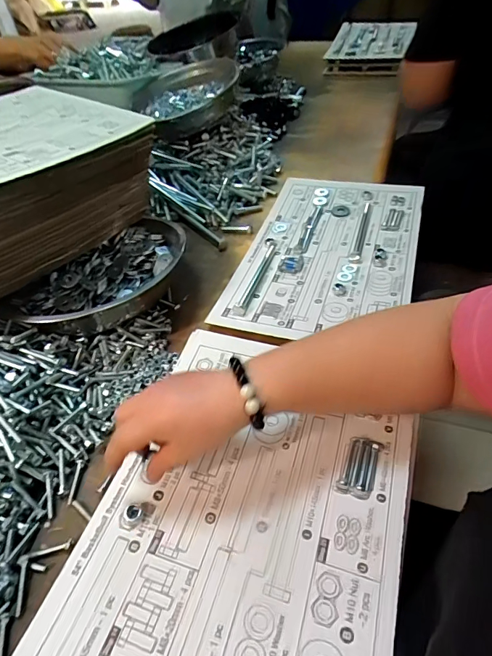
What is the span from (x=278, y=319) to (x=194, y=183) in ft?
1.15

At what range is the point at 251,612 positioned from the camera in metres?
0.28

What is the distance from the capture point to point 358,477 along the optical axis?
0.34 meters

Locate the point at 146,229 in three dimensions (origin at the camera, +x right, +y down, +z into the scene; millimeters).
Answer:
(-148, -147, 605)

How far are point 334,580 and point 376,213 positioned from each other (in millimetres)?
539

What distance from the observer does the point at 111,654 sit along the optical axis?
27.3cm

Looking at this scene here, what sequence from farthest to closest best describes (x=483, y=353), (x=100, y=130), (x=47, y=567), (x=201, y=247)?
(x=201, y=247) > (x=100, y=130) > (x=47, y=567) > (x=483, y=353)

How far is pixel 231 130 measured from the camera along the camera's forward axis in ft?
2.60

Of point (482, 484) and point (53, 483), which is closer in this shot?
point (53, 483)

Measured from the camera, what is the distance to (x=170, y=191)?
710 mm

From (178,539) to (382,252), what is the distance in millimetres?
454

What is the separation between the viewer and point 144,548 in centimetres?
31.9

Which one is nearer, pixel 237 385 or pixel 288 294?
pixel 237 385

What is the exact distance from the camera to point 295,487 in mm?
340

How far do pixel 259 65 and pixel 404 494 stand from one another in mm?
1137

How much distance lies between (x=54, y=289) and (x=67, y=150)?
0.17 m

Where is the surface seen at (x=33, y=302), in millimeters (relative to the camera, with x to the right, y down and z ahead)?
(-275, -33, 523)

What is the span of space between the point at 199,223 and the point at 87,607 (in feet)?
1.77

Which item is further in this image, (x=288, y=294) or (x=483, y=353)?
(x=288, y=294)

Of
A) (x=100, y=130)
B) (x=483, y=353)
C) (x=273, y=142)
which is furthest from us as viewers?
(x=273, y=142)

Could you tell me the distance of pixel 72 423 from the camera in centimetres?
42.3

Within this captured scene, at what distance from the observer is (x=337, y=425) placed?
1.216 ft

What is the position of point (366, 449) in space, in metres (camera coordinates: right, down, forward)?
(0.104, 0.105, 0.351)
